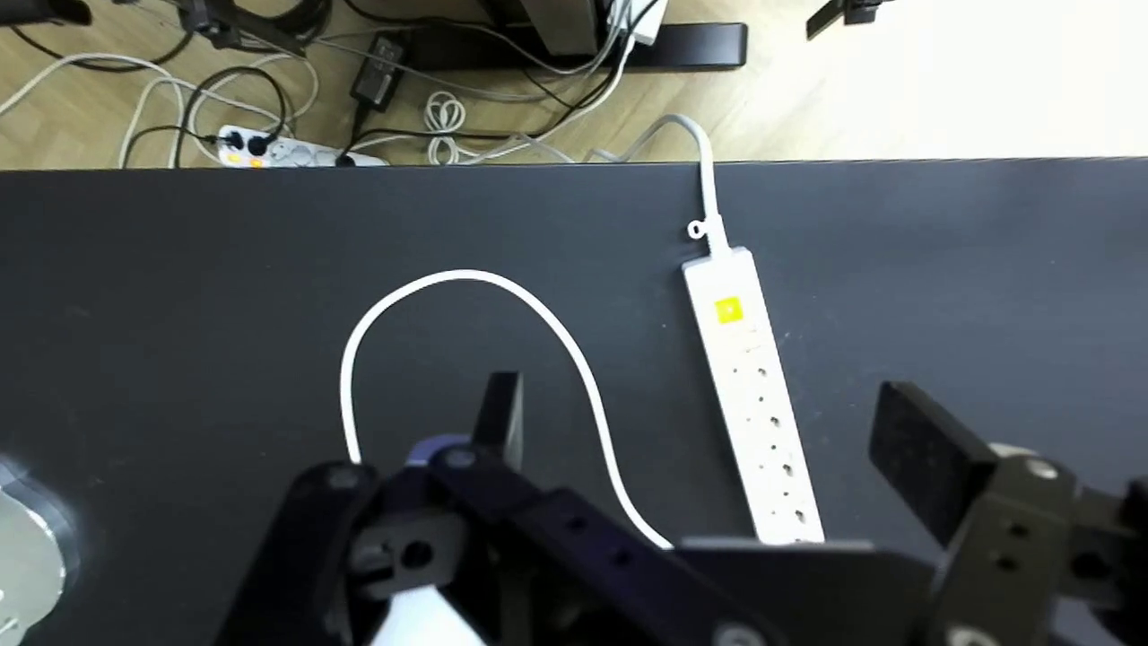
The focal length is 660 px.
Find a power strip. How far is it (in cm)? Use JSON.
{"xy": [723, 283], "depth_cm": 50.0}
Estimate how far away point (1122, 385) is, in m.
0.524
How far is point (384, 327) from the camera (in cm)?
55.3
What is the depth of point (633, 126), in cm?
125.3
